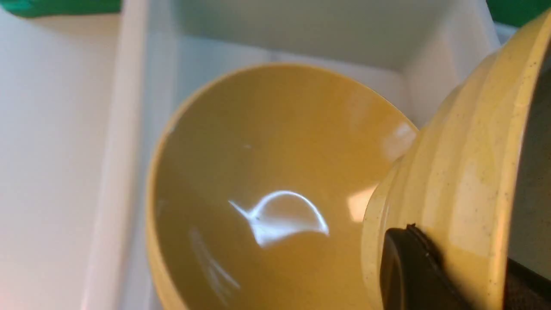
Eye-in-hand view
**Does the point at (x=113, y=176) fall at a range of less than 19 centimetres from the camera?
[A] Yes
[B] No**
[B] No

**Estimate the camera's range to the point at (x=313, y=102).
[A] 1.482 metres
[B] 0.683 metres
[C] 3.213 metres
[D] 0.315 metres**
[D] 0.315 metres

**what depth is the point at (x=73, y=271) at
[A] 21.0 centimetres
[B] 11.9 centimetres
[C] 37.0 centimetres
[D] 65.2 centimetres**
[C] 37.0 centimetres

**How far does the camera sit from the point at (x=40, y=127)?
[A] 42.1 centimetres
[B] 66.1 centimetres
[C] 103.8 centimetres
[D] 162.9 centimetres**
[A] 42.1 centimetres

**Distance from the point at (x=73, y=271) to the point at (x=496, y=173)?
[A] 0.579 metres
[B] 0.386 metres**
[B] 0.386 metres

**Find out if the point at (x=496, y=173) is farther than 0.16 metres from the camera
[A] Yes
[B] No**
[B] No

